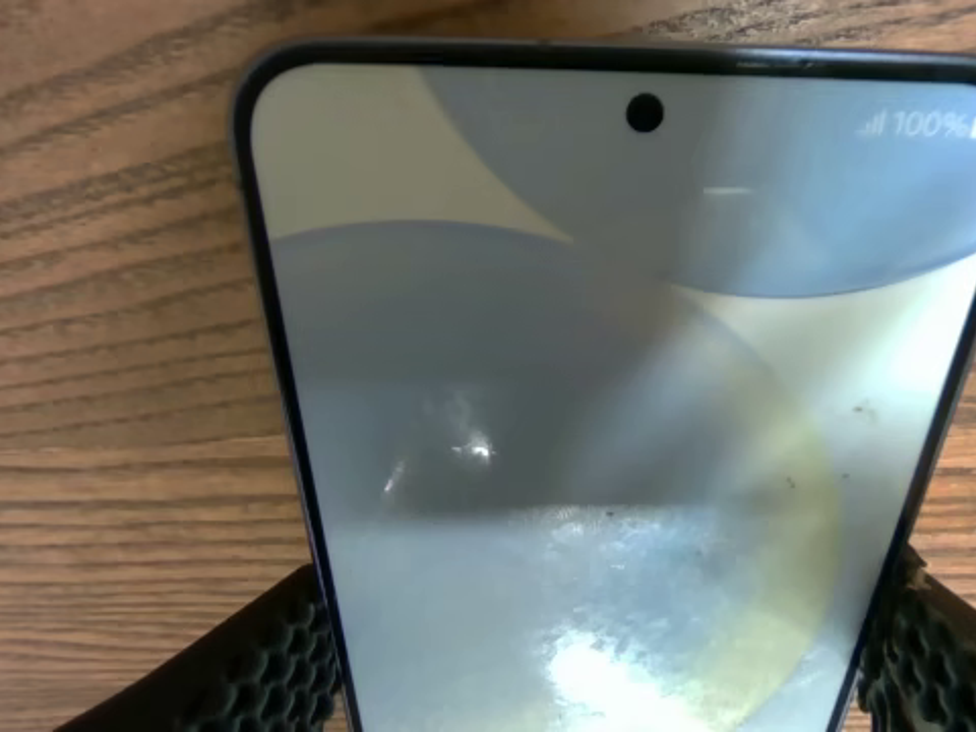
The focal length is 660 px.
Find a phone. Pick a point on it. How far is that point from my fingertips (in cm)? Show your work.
Where the fingertips would meet: pixel (568, 601), depth ≈ 9.5 cm
Phone: pixel (629, 257), depth ≈ 6.5 cm
Ahead = object depth − fingertip depth = 6.5 − 9.5 = -3.0 cm
Right of the fingertips ≈ 0.6 cm
Down from the fingertips ≈ -4.5 cm
Distance = √(ahead² + right² + down²) = √((-3.0)² + 0.6² + (-4.5)²) = 5.4 cm
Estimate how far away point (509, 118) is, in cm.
5.9
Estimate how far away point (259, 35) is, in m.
0.104
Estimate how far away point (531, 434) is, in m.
0.074
